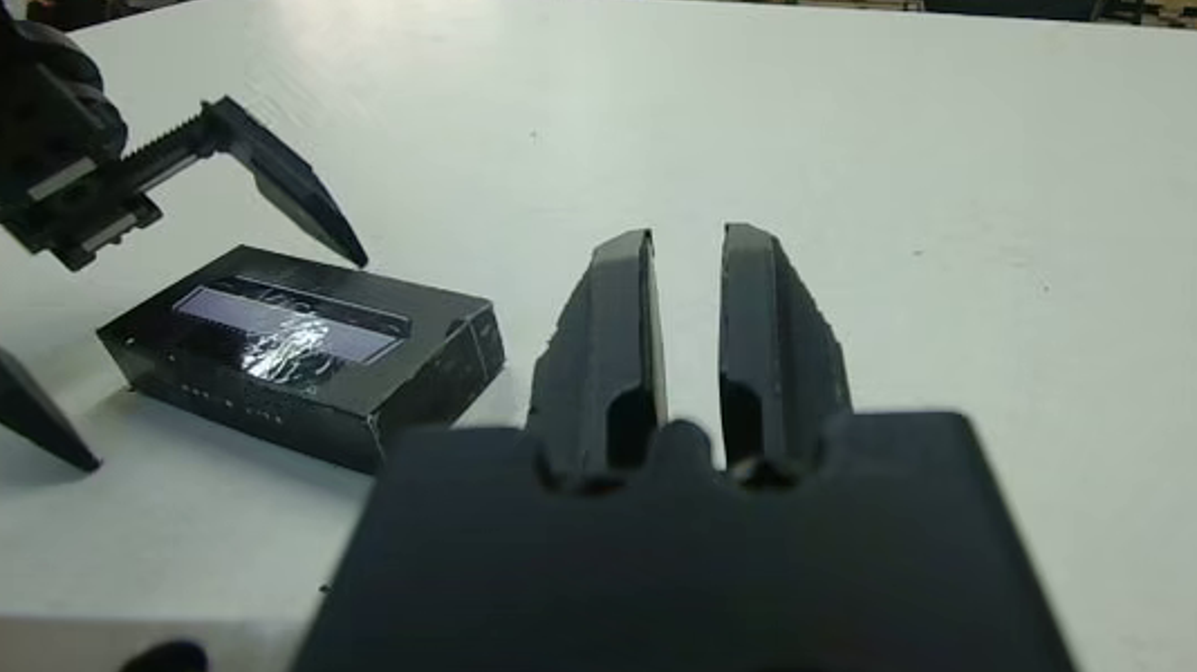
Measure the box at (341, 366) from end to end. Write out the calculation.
Real size ~ 12.1 cm
Edges: (120, 318), (475, 396)
Size in pixels = sqrt((475 - 120)**2 + (396 - 318)**2) = 363 px
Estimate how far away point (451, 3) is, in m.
0.742
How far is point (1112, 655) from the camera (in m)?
0.139
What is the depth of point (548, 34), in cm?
59.8
